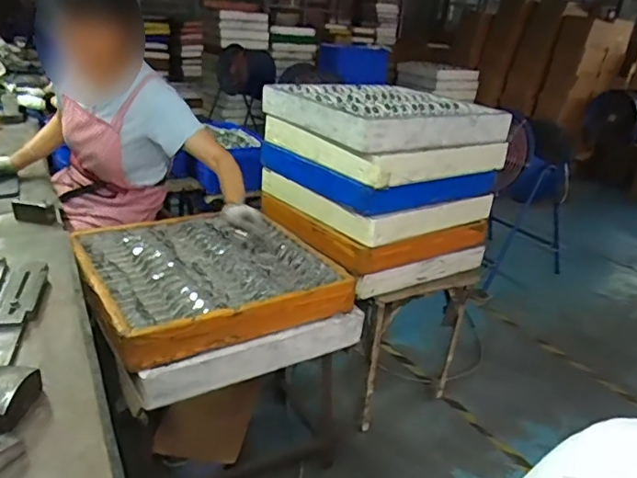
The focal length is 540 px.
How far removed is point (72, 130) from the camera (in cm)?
155.2

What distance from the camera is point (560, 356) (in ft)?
8.194

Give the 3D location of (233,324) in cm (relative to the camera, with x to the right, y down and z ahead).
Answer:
(-17.9, 18.2, 113.8)

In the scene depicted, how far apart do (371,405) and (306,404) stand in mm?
231

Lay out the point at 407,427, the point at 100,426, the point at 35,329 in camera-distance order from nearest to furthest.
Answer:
the point at 100,426 < the point at 35,329 < the point at 407,427

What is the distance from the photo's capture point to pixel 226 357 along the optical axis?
114.3 cm

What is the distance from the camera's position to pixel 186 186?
2527mm

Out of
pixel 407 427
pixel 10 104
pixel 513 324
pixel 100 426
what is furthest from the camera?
pixel 513 324

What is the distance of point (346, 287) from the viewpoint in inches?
51.26

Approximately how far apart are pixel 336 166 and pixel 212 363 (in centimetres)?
65.2

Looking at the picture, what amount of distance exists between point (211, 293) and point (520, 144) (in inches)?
81.92

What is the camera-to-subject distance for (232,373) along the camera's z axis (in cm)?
115.4

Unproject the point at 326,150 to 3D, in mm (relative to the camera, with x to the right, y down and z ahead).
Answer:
(24, -245, 1503)

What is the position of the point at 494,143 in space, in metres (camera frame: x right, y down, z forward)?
(0.546, -0.294, 1.665)

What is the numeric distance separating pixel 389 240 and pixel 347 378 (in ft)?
2.305

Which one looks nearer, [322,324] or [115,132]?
[322,324]

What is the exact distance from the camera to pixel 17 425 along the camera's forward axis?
0.699 meters

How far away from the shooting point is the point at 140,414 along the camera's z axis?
1.111 meters

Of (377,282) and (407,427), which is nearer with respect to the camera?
(377,282)

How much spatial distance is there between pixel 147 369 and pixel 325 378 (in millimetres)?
995

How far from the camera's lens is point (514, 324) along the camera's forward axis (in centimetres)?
269.6

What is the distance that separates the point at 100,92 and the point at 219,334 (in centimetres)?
78.6

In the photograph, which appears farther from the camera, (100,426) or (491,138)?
(491,138)
